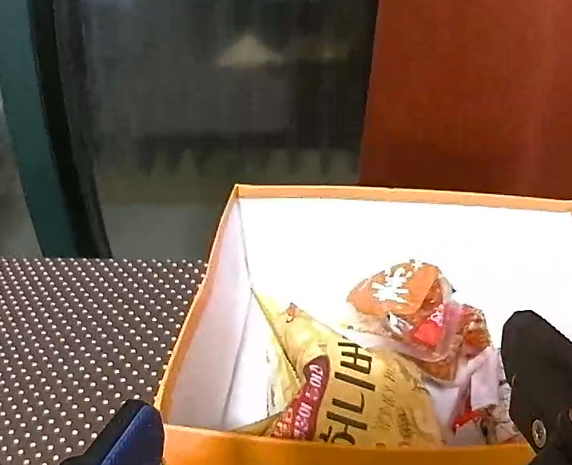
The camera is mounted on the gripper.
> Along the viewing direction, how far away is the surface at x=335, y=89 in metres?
It's about 0.584 metres away.
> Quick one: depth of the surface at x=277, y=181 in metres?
The surface at x=277, y=181 sits about 0.663 metres away.
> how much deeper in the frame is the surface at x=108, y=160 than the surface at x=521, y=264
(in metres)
Depth difference is 0.272 metres.
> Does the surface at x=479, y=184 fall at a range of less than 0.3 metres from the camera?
no
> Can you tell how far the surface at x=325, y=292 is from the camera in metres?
Depth: 0.422 metres.
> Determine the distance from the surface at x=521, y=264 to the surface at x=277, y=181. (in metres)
About 0.362 metres apart.
